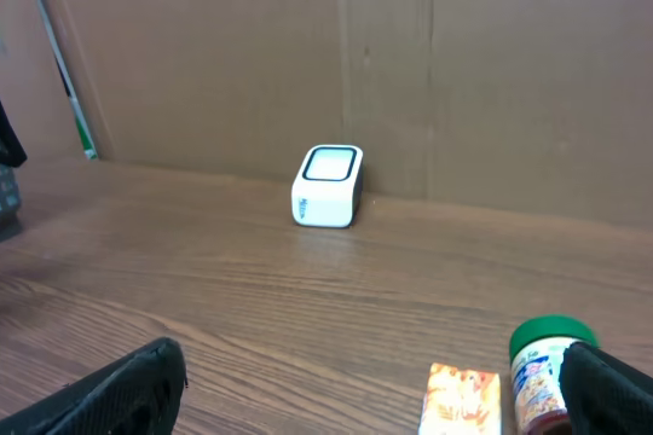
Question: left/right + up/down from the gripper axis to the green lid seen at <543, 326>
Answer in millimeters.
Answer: 122 mm right and 121 mm down.

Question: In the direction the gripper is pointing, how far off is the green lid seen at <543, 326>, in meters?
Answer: Roughly 0.155 m.

